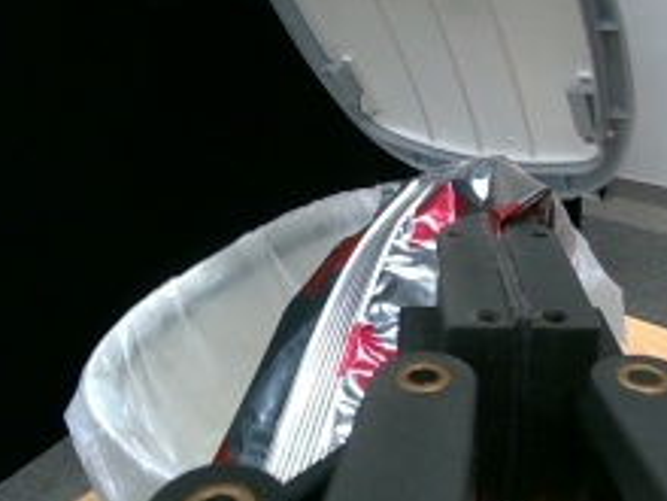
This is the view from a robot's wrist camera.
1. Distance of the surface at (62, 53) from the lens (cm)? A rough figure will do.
Roughly 112 cm.
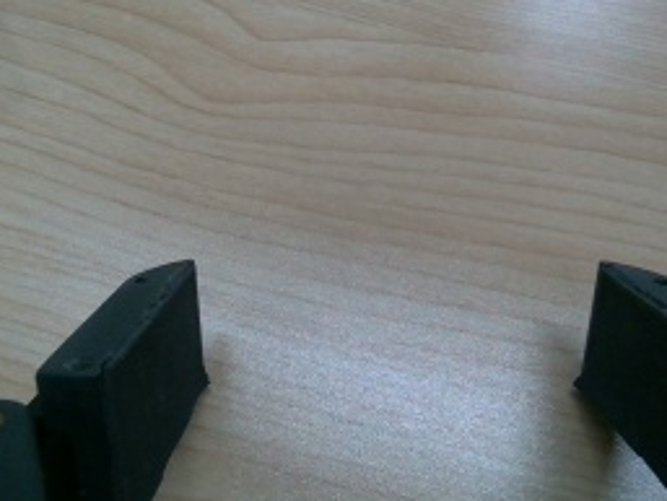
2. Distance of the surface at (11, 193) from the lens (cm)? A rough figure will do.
Roughly 13 cm.
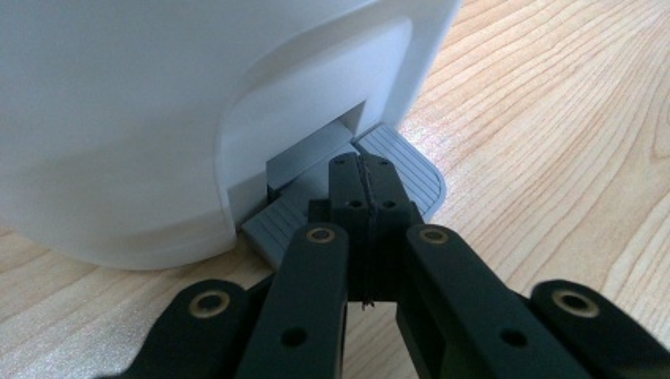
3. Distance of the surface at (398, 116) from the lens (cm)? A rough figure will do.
Roughly 13 cm.
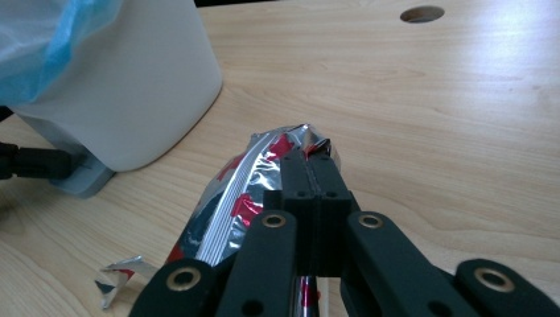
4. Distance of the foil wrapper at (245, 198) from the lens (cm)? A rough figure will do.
Roughly 12 cm.
